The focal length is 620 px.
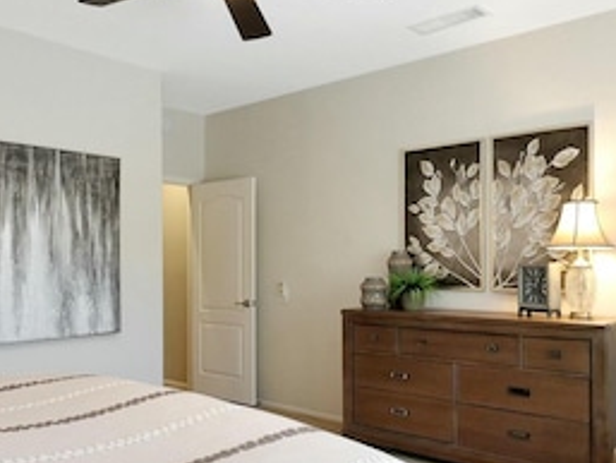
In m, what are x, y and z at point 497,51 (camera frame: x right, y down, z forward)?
(1.17, -1.13, 4.17)

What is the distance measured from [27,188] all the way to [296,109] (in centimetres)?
229

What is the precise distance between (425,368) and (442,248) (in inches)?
34.8

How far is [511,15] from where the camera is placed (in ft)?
12.4

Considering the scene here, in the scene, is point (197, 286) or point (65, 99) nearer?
point (65, 99)

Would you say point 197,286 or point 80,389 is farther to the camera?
point 197,286

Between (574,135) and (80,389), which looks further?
(574,135)

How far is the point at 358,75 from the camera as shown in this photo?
4.79 metres

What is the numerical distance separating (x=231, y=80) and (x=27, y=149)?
1.70 m

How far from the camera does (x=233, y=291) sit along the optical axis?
534 centimetres

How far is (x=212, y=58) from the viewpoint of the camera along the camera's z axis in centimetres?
429

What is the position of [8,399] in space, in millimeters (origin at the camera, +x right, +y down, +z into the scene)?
(-955, 533, 1833)

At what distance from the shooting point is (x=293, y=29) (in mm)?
3855

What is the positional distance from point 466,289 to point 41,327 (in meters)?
2.75

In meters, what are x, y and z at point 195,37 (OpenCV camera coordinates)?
(-0.73, -1.20, 3.88)

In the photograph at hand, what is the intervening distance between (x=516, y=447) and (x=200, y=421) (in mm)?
2404

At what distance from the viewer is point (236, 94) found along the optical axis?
17.0 feet

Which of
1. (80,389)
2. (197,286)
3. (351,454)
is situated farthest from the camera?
(197,286)

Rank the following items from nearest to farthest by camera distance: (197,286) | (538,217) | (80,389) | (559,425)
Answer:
(80,389)
(559,425)
(538,217)
(197,286)

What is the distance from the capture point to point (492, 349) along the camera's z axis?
3578 millimetres

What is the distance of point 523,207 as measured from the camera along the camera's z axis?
4.00 m

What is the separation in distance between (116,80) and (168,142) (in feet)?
4.12

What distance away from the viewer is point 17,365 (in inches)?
141
